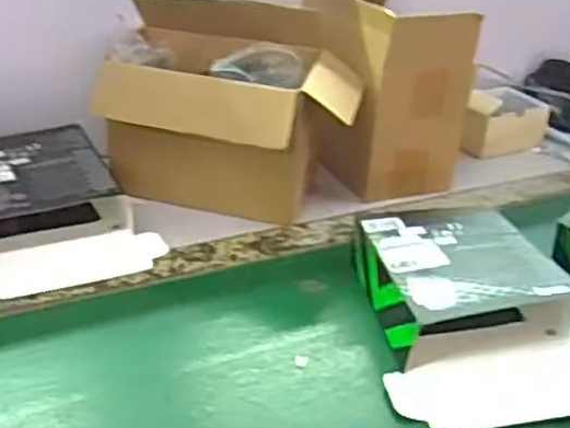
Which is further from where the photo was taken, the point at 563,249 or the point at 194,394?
the point at 563,249

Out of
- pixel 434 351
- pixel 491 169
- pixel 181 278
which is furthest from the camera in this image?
pixel 491 169

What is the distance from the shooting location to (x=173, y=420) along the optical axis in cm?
58.6

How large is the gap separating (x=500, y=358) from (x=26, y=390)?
15.95 inches

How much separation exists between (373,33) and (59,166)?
38.8cm

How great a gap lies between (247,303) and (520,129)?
0.571 metres

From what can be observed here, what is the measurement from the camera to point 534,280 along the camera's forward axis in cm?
69.2

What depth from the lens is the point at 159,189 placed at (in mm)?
885

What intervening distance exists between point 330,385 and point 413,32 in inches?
16.05

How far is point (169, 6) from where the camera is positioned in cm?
88.2

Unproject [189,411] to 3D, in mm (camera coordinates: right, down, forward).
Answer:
(-76, 157, 596)

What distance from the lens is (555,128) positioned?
3.716 feet

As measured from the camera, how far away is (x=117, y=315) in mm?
687

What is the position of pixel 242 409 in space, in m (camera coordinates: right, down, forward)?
(-0.035, 0.158, 0.605)

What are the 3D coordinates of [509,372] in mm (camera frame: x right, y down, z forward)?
(194, 137, 649)

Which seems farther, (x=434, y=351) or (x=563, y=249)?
(x=563, y=249)

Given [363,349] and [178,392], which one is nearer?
[178,392]

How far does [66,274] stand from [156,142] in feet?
0.651

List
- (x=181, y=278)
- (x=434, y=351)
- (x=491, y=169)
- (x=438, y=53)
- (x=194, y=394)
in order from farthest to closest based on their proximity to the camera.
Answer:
(x=491, y=169) → (x=438, y=53) → (x=181, y=278) → (x=434, y=351) → (x=194, y=394)

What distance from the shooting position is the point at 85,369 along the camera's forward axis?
624mm

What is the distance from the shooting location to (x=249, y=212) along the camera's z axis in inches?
35.15

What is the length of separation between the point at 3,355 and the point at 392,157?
49.3 cm

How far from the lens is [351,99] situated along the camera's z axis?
79.9cm
